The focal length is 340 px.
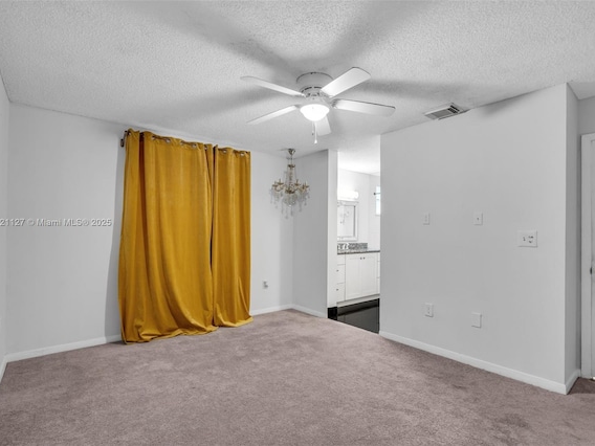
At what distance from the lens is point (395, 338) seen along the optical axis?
11.9 feet

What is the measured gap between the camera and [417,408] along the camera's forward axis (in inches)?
86.7

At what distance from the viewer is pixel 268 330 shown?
4.01 metres

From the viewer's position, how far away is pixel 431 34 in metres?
1.89

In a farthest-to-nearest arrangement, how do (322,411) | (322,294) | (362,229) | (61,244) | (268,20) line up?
(362,229), (322,294), (61,244), (322,411), (268,20)

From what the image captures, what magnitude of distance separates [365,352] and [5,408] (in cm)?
272

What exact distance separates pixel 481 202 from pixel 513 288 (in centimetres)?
76

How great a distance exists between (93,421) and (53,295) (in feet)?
5.52

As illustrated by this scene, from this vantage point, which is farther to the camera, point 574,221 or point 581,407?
point 574,221

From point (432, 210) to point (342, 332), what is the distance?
5.63 ft

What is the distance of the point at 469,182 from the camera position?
9.93 ft

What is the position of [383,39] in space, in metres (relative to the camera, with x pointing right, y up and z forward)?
(0.50, 1.06, 1.95)

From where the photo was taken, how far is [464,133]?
3.06 metres

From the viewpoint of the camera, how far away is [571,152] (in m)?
2.55

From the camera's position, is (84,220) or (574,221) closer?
(574,221)

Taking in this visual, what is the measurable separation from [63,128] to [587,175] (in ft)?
15.4

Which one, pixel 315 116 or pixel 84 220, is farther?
pixel 84 220

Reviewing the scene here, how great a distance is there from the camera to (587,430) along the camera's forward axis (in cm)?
195

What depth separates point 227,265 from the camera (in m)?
4.35

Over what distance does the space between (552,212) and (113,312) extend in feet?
13.6

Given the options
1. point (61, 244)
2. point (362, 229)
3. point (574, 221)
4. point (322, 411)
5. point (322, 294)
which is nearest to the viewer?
point (322, 411)

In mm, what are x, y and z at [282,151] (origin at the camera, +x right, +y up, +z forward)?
(-209, 1012, 4823)

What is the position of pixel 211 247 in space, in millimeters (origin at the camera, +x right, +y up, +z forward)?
(-1050, -302, 4210)
